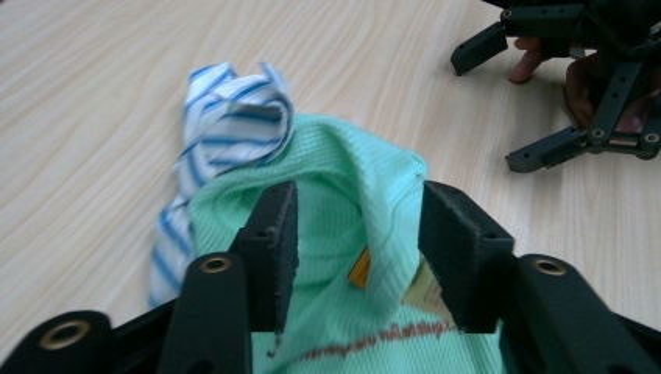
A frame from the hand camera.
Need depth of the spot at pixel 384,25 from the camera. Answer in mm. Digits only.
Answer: 288
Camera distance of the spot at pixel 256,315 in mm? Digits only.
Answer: 76
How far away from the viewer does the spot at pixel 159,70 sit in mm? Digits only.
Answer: 225
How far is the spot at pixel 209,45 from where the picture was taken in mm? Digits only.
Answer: 244
